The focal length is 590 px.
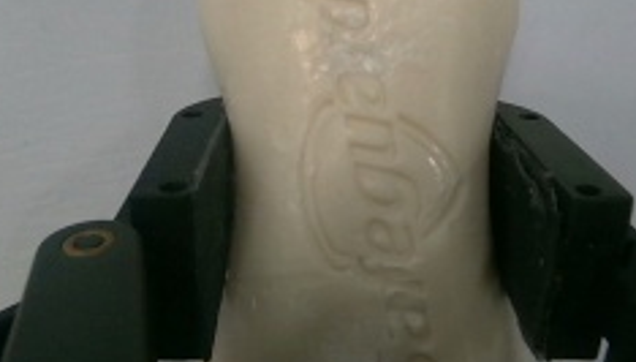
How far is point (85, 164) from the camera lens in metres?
0.111

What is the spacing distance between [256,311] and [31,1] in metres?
0.077

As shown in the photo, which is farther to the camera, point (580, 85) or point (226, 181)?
point (580, 85)

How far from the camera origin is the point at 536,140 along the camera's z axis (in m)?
0.084

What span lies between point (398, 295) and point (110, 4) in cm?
7.9

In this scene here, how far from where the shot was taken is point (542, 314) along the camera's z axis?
2.96 inches

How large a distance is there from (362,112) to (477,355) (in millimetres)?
35

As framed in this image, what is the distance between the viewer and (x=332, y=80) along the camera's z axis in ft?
0.243

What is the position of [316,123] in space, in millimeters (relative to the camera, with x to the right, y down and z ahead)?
(0, -7, 74)

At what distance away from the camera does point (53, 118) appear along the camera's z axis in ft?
0.365

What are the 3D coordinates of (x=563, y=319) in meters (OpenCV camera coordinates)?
(0.031, 0.017, 0.075)

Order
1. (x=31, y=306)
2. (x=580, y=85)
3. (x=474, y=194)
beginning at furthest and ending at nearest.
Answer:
(x=580, y=85) > (x=474, y=194) > (x=31, y=306)

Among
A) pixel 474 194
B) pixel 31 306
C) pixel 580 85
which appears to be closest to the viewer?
pixel 31 306

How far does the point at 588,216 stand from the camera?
0.070m

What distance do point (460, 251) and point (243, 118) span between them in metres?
0.034

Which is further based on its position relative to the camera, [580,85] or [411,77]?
[580,85]

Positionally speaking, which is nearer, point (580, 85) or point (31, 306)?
point (31, 306)

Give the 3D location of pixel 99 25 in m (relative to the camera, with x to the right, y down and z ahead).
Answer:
(-0.042, -0.030, 0.111)

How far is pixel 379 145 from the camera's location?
0.242ft

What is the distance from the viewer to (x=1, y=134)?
11.1cm

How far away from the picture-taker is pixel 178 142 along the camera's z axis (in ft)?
0.273

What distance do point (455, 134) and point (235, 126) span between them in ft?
0.101
